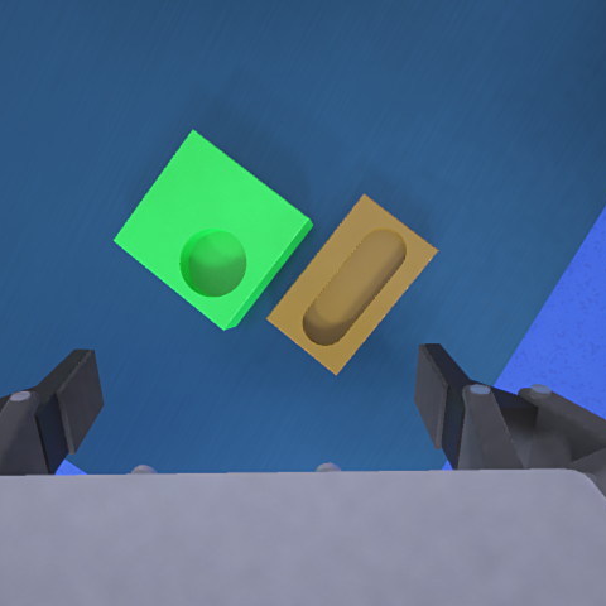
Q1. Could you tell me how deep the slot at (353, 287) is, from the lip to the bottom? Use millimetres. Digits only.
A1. 8

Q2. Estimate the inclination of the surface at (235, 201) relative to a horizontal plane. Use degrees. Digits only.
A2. 0

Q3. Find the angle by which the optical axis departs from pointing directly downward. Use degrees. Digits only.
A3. 6

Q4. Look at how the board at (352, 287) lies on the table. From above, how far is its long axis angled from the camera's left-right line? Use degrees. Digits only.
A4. 52

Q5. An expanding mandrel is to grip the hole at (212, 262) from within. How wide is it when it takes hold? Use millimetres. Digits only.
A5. 34

